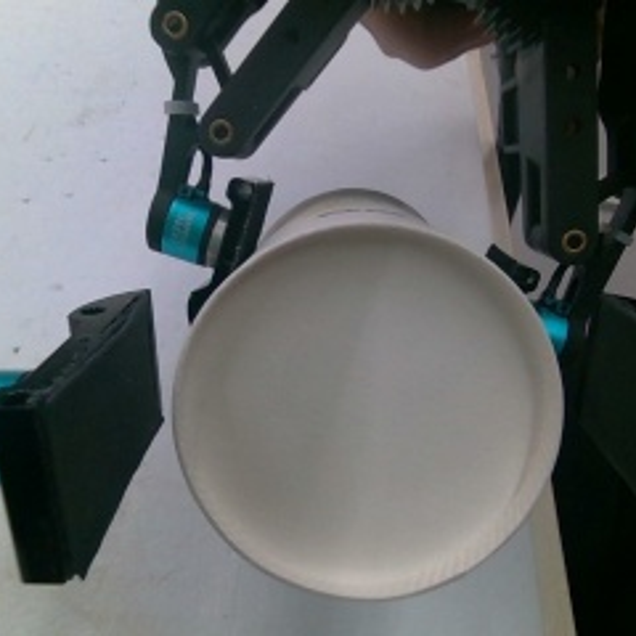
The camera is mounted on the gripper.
Before I pick it up, is the white paper cup @ column 369, row 404 wider than 4 cm?
Answer: Yes
How far off is the white paper cup @ column 369, row 404 from whoever took this picture (cm)? Roughly is fine.
Answer: 8
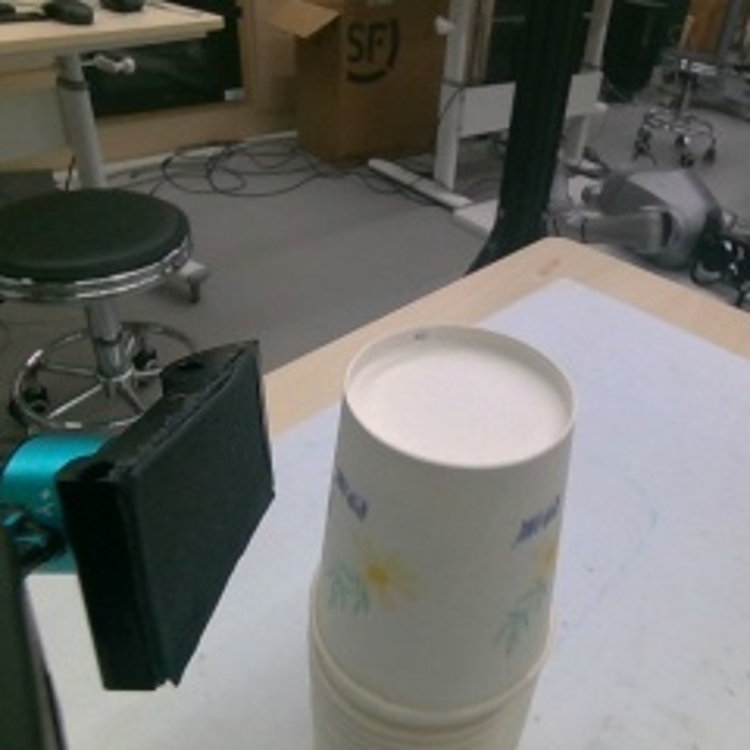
How far off is the white paper cup @ column 432, row 589 from whoever took this picture (cm)? Roughly is fine.
Answer: 15
